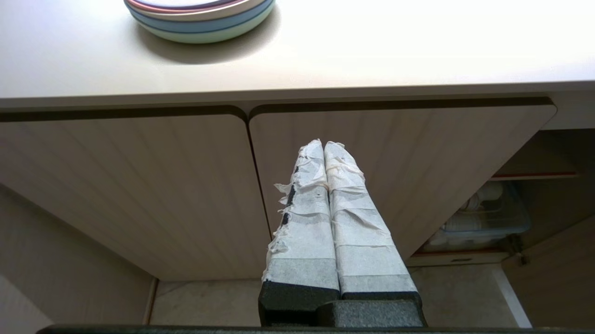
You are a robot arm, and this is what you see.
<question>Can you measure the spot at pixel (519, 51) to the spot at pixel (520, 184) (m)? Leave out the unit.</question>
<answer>0.739</answer>
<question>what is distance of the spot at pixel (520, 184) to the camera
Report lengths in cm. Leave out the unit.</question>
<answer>96.6</answer>
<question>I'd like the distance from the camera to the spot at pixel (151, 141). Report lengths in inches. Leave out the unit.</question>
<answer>16.4</answer>
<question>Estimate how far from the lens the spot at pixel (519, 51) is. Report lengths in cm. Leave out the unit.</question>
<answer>39.6</answer>
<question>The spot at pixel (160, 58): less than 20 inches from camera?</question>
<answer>yes</answer>
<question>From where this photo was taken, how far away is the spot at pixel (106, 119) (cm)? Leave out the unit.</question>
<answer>37.5</answer>
